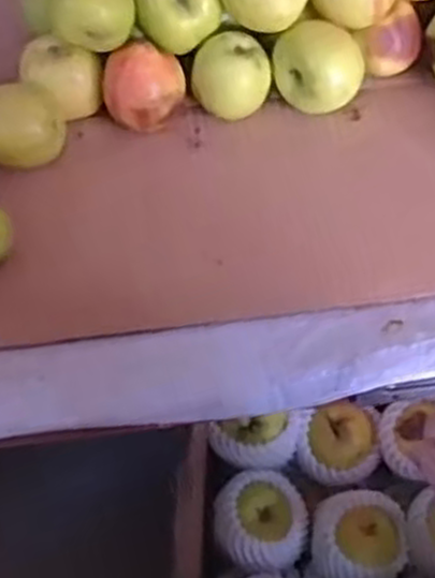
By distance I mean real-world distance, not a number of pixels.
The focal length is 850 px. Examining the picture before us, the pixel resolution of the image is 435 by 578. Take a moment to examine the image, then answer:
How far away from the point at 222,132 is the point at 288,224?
10.3 centimetres

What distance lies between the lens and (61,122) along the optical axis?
637 millimetres

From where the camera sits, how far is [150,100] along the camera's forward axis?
63.0 centimetres

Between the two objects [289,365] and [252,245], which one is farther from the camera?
[252,245]

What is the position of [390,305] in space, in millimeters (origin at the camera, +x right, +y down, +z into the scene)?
(115, 11, 556)

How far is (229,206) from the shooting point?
2.018ft

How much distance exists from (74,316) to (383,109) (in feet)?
0.936

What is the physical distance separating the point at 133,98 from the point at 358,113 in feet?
0.559

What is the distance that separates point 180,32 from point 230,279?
0.618 feet

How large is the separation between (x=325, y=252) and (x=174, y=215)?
11.1 cm

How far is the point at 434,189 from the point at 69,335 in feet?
0.906

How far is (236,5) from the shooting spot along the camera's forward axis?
2.010ft

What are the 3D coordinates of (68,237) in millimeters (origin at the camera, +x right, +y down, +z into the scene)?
(-101, -35, 605)

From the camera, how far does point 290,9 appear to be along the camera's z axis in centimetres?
60.8

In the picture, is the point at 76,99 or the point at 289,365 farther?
the point at 76,99

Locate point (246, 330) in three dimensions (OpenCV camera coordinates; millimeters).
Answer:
(20, 27, 556)

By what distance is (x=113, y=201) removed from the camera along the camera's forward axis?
2.042 ft

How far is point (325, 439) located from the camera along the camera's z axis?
767 millimetres

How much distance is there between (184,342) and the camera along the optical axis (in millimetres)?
552

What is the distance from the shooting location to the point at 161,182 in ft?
2.061
